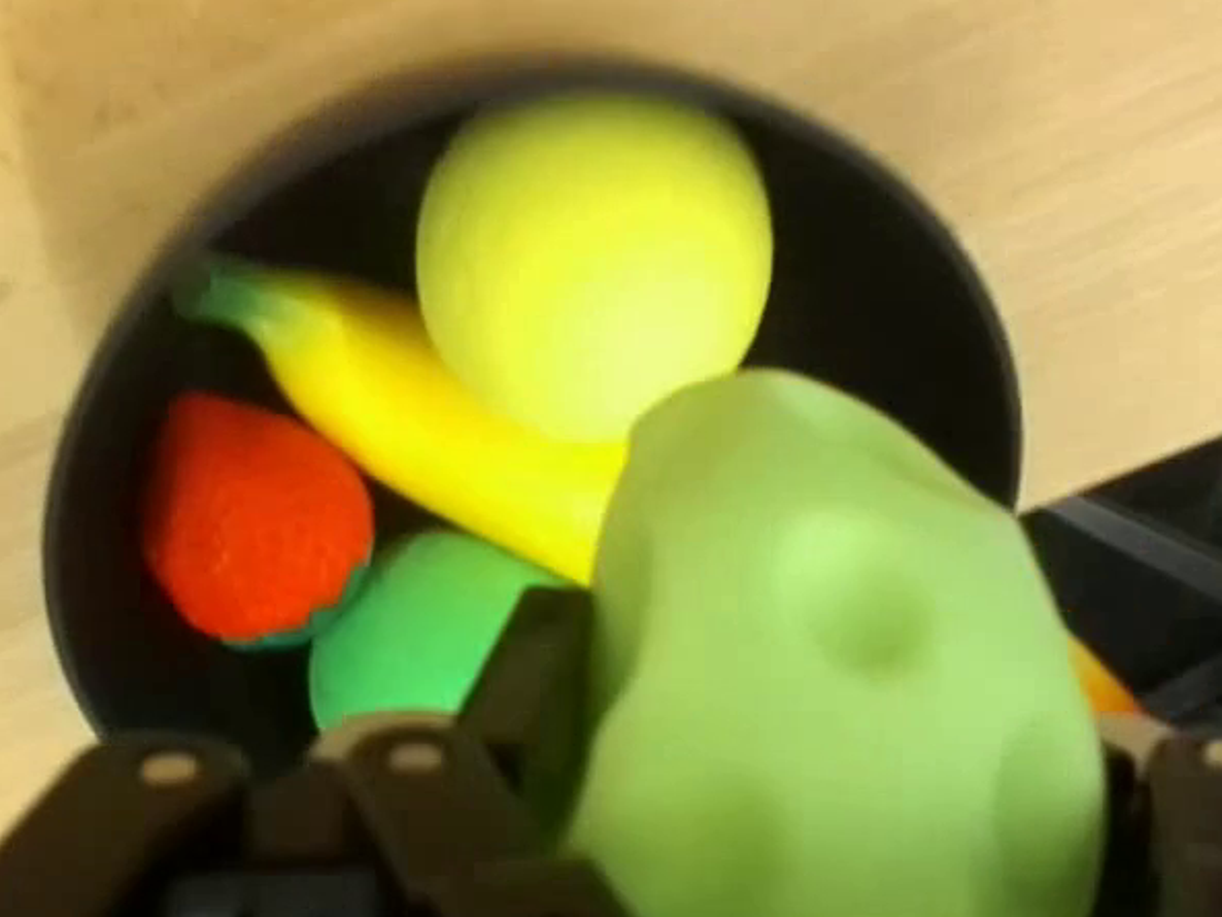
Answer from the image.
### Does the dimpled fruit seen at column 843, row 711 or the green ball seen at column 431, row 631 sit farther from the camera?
the green ball

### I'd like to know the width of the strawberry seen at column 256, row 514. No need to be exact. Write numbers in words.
two inches

